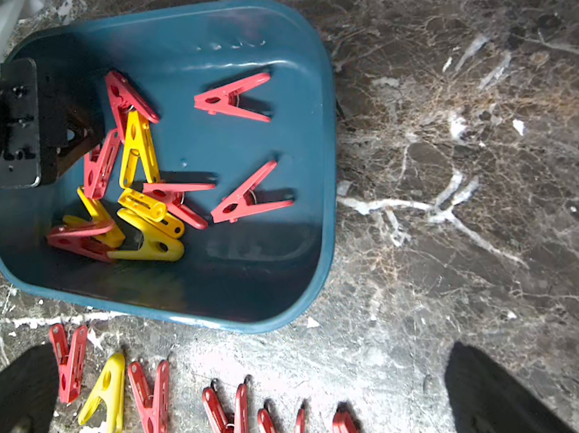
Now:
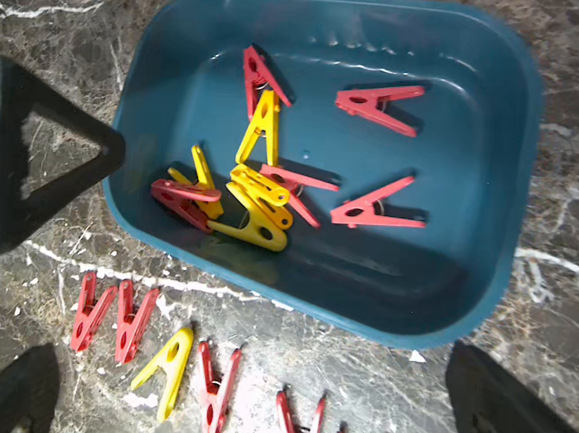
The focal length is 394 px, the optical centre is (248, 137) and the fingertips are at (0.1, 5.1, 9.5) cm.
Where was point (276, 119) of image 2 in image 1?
[147, 137]
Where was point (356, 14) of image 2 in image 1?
[189, 23]
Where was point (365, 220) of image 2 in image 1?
[241, 212]
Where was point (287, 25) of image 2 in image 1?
[130, 46]
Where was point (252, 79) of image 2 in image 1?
[117, 104]
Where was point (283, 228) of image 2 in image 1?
[177, 237]
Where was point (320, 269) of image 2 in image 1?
[215, 268]
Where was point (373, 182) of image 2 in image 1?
[243, 173]
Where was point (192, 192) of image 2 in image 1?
[88, 229]
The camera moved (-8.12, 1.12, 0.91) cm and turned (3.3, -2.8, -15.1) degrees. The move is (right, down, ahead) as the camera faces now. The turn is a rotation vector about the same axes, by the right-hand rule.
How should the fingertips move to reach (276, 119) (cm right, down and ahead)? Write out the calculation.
Match in image 1: (147, 137)
Lens distortion: small
Without the rotation = (147, 137) rotated by (-3.3, 2.8, 15.1) degrees = (168, 136)
Disparity in x = 168 - 276 = -108 px
Pixels from centre = 168 - 248 = -80 px
Depth = (focal length * move right - pixels from centre * move ahead) / disparity = (394 * (-8.12) - (-80) * 0.91) / (-108) = (-3199.28 - (-72.8)) / (-108) = -3126.48 / (-108) = 28.9 cm
Right of the camera = (x - centre x) * depth / focal length = (276 - 248) * 28.9 / 394 = 2.1 cm
Down from the camera = (y - centre y) * depth / focal length = (119 - 137) * 28.9 / 394 = -1.3 cm
From the fingertips = (right, down, depth) - fingertips = (2.1, -1.3, 28.9) - (0.1, 5.1, 9.5) = (2.0, -6.4, 19.4) cm
Between the fingers? no
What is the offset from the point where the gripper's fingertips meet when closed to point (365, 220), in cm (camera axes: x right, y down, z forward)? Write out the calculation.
Match in image 1: (241, 212)
Lens distortion: small
Without the rotation = (241, 212) rotated by (-3.3, 2.8, 15.1) degrees = (238, 234)
Disparity in x = 238 - 365 = -127 px
Pixels from centre = 238 - 248 = -10 px
Depth = (focal length * move right - pixels from centre * move ahead) / disparity = (394 * (-8.12) - (-10) * 0.91) / (-127) = (-3199.28 - (-9.1)) / (-127) = -3190.18 / (-127) = 25.1 cm
Right of the camera ~ 7.4 cm
Down from the camera ~ 4.9 cm
From the fingertips = (right, down, depth) - fingertips = (7.4, 4.9, 25.1) - (0.1, 5.1, 9.5) = (7.3, -0.2, 15.6) cm
Between the fingers? no
